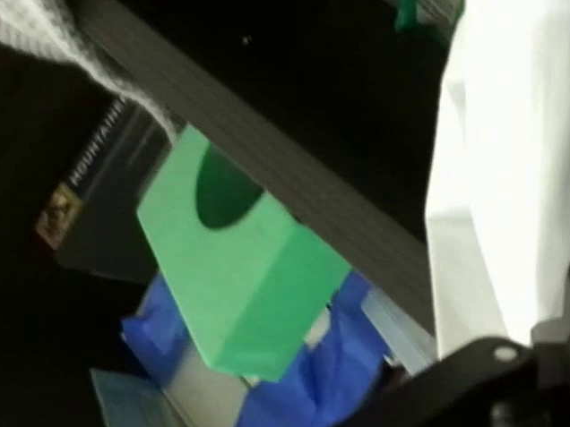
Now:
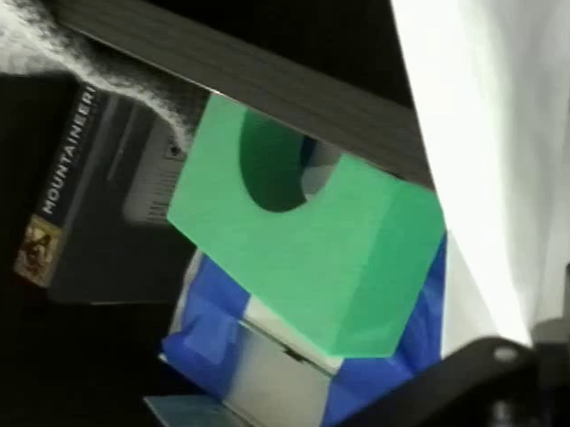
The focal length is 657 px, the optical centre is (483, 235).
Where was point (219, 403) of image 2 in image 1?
[157, 389]
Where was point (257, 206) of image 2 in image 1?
[199, 221]
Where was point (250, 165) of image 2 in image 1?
[202, 187]
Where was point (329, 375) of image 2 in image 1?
[248, 386]
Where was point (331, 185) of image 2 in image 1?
[250, 217]
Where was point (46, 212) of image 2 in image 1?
[72, 182]
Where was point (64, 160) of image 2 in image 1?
[97, 139]
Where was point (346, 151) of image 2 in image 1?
[268, 190]
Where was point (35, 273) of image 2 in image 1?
[51, 235]
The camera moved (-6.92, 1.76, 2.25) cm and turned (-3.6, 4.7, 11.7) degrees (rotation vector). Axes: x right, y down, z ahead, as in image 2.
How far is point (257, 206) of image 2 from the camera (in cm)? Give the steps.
Same point in image 1: (199, 221)
Lens distortion: small
Without the rotation = (199, 221) rotated by (3.6, -4.7, -11.7) degrees = (132, 244)
Disparity in x = 132 - 257 = -125 px
Pixels from centre = 132 - 483 = -351 px
Depth = (focal length * move right - pixels from centre * move ahead) / disparity = (657 * (-6.92) - (-351) * 2.25) / (-125) = (-4546.44 - (-789.75)) / (-125) = -3756.69 / (-125) = 30.1 cm
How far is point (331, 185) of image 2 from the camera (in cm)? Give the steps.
Same point in image 1: (250, 217)
Lens distortion: small
Without the rotation = (250, 217) rotated by (3.6, -4.7, -11.7) degrees = (184, 230)
Disparity in x = 184 - 331 = -147 px
Pixels from centre = 184 - 483 = -299 px
Depth = (focal length * move right - pixels from centre * move ahead) / disparity = (657 * (-6.92) - (-299) * 2.25) / (-147) = (-4546.44 - (-672.75)) / (-147) = -3873.69 / (-147) = 26.4 cm
